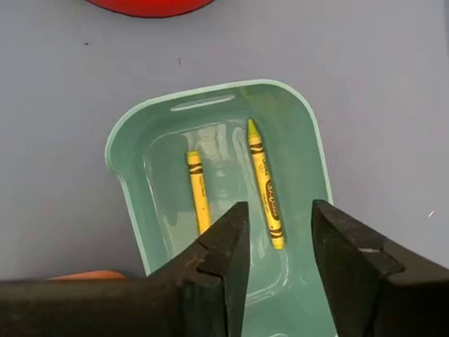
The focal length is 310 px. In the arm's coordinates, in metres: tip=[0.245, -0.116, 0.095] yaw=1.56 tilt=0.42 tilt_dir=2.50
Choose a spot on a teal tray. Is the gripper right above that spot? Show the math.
Teal tray: at (124, 169)
Spot straight below the gripper: (228, 193)
Offset right in the image ≈ -0.059 m
Offset up in the image ≈ 0.017 m
Image right, in the arm's axes = (cos(yaw), sin(yaw)) = (cos(1.56), sin(1.56)) = (0.011, 1.000)
Image up, in the arm's axes = (-sin(yaw), cos(yaw)) = (-1.000, 0.011)
Move = offset right × image right + offset up × image up = -0.059 × (0.011, 1.000) + 0.017 × (-1.000, 0.011) = (-0.018, -0.059) m
New position = tip + move = (0.245, -0.116) + (-0.018, -0.059) = (0.227, -0.175) m
Length of the move = √((-0.018)² + (-0.059)²) = 0.062 m
Lined up (within 0.02 m)? 0.062 ≥ 0.02, so no
